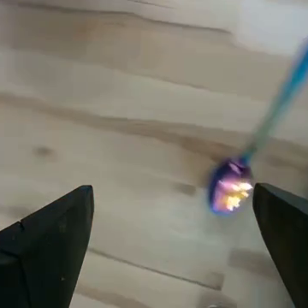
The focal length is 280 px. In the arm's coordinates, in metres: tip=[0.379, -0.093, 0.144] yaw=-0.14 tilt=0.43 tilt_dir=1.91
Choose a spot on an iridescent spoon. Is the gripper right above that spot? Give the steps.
Iridescent spoon: at (230, 186)
Spot straight below the gripper: (199, 174)
Offset right in the picture: about 0.027 m
Offset up in the picture: about -0.009 m
Picture right, in the arm's axes = (cos(yaw), sin(yaw)) = (cos(-0.14), sin(-0.14)) = (0.990, -0.140)
Picture up, in the arm's axes = (-sin(yaw), cos(yaw)) = (0.140, 0.990)
Move = offset right * picture right + offset up * picture up = 0.027 * (0.990, -0.140) + (-0.009) * (0.140, 0.990) = (0.025, -0.013) m
Goal = tip + move = (0.379, -0.093) + (0.025, -0.013) = (0.404, -0.106) m
Distance to move = sqrt(0.025^2 + (-0.013)^2) = 0.028 m
Lined up (within 0.02 m)? 0.028 >= 0.02, so no
